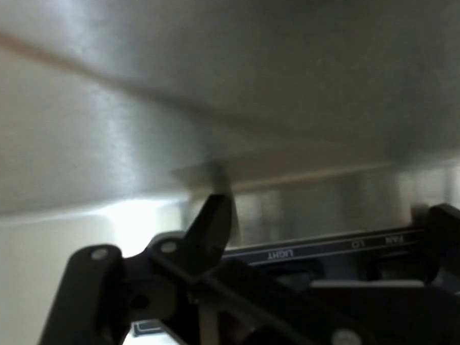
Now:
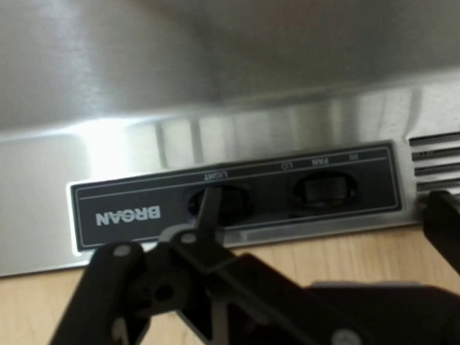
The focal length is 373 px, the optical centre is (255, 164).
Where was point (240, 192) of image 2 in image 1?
[308, 274]
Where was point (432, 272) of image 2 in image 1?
out of view
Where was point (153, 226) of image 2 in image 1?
hidden
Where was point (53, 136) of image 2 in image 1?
[110, 213]
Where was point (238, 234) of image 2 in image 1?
hidden
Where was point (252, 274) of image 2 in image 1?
on the gripper
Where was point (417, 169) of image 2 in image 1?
out of view
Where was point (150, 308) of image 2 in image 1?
on the gripper
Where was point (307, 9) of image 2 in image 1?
[396, 97]
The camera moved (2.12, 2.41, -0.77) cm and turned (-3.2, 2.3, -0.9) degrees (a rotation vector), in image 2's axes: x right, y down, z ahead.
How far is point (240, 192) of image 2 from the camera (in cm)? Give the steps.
Match in image 1: (308, 274)
Lens distortion: small
Corrected for the turn = (308, 274) rotated by (3.2, -2.3, 0.9) degrees = (291, 252)
Disparity in y = 252 - 192 = 60 px
Pixels from centre = 252 - 164 = 88 px
Depth = (focal length * move down - pixels from centre * move ahead) / disparity = (373 * 2.41 - 88 * (-0.77)) / 60 = (898.93 - (-67.76)) / 60 = 966.69 / 60 = 16.1 cm
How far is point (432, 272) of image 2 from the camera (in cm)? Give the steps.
Match in image 1: out of view, so can't triangulate
Estimated depth: about 16.2 cm
